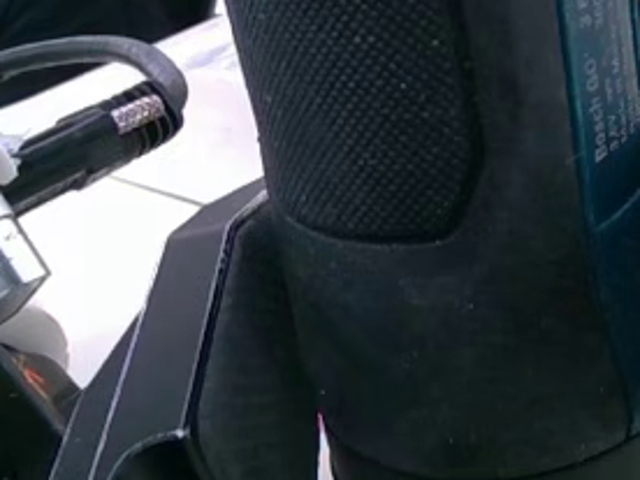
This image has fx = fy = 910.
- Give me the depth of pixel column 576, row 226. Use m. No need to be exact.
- Depth: 0.07 m.
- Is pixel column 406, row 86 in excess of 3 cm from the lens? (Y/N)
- Y
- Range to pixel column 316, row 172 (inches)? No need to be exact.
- Around 3 in.
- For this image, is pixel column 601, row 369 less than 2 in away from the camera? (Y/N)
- N
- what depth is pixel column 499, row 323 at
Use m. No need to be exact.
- Somewhere near 0.07 m.
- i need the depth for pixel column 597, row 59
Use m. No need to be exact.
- Pixel column 597, row 59 sits about 0.07 m away.
